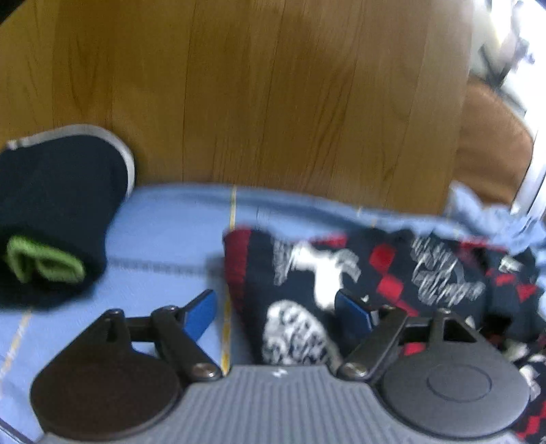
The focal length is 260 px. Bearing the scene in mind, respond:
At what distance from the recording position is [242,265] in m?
0.169

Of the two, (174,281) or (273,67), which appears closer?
(174,281)

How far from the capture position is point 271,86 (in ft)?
0.764

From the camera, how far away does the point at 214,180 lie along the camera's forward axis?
11.39 inches

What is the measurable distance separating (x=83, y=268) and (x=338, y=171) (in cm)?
27.9

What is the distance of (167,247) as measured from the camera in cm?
20.8

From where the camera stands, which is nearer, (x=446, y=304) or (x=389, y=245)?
(x=446, y=304)

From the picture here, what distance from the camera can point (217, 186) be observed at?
293 millimetres

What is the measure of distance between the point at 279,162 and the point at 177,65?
0.522 feet

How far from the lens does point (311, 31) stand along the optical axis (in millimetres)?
199

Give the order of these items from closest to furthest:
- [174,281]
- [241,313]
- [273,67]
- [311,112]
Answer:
1. [241,313]
2. [174,281]
3. [273,67]
4. [311,112]

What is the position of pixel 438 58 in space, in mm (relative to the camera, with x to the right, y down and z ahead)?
(200, -219, 220)

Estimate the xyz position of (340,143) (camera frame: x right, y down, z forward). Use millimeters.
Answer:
(70, -103, 279)

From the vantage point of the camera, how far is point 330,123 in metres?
0.263

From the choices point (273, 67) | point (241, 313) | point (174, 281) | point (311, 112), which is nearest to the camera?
point (241, 313)

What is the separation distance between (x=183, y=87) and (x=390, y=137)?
244 millimetres

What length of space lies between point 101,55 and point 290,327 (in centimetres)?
31.2

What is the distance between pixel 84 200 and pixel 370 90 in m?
0.296

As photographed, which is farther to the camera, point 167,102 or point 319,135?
point 319,135

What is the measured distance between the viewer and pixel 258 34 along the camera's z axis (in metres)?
0.196

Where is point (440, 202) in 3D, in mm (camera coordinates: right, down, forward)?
(248, -47, 338)

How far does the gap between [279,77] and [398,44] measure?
0.148 m

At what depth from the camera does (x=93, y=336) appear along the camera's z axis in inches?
2.58
